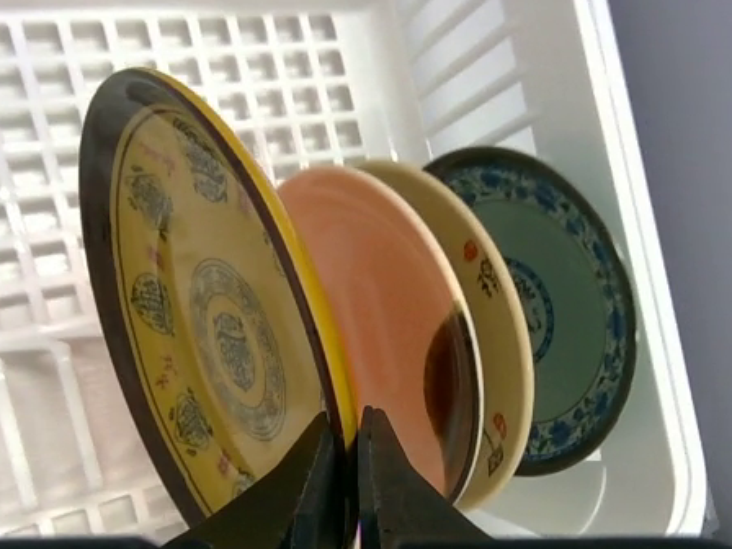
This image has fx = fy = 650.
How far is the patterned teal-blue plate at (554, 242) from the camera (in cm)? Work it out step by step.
Physical size ≈ 12.6 cm
Edges: (504, 150), (594, 448)
Size in the image = sqrt((594 - 504)^2 + (448 - 150)^2) = 311 px
Depth = focal length * physical size / size in the image = 650 * 12.6 / 311 = 26.3 cm
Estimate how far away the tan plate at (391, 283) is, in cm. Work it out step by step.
Physical size ≈ 12.1 cm
Edges: (343, 168), (463, 491)
Size in the image = sqrt((463 - 343)^2 + (491 - 168)^2) = 345 px
Depth = focal length * physical size / size in the image = 650 * 12.1 / 345 = 22.8 cm
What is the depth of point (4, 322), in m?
0.276
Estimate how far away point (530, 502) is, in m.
0.293
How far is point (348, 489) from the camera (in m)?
0.097
